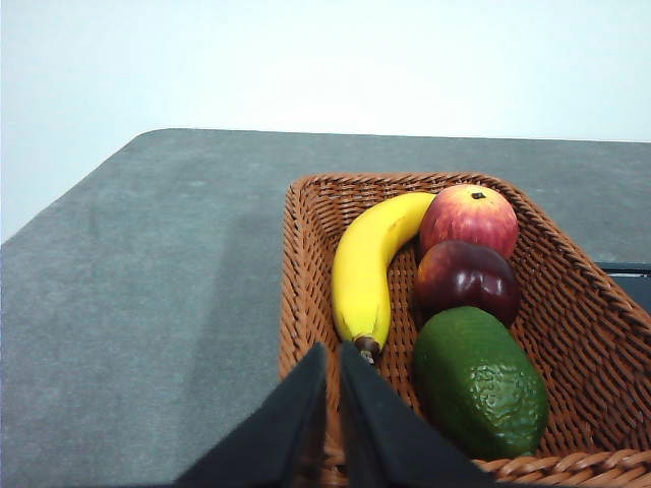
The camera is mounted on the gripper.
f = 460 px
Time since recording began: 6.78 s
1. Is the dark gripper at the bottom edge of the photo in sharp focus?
No, the gripper looks blurry.
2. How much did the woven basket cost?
Can't tell from the photo
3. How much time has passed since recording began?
6.78 seconds
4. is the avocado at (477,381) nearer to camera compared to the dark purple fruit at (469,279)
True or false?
True
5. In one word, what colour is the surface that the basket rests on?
Grey
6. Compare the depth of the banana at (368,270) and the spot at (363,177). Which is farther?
The spot at (363,177)
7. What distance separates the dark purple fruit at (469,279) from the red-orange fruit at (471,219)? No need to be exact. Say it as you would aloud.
Six centimetres
